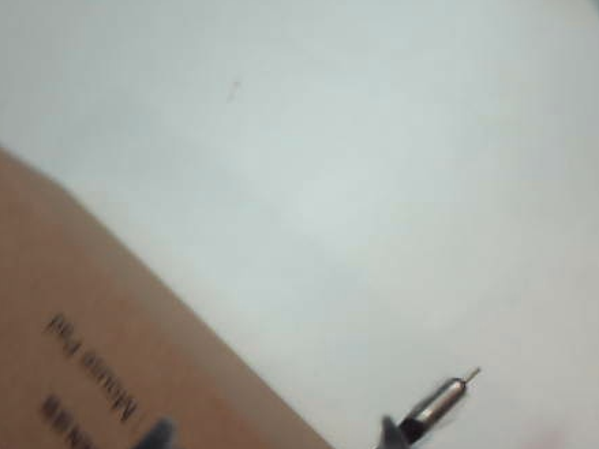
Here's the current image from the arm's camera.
Quick one: the surface at column 420, row 309 or the cardboard box at column 66, row 343, which is farther out from the camera?
the surface at column 420, row 309
The surface at column 322, row 168: less than 10 cm from camera? True or false?
false
Of the surface at column 483, row 446 and the surface at column 551, row 78, which has the smaller depth?
the surface at column 483, row 446
Checking: how far is the surface at column 12, row 348 from my camera right now? Roughly is fine.
24 cm
Give me the depth of the surface at column 40, row 296. Roughly is fine.
24 cm
If you measured straight from the cardboard box at column 66, row 343 to the surface at column 420, row 309 with a ruler, what would you get? Roughly is fine.
14 cm
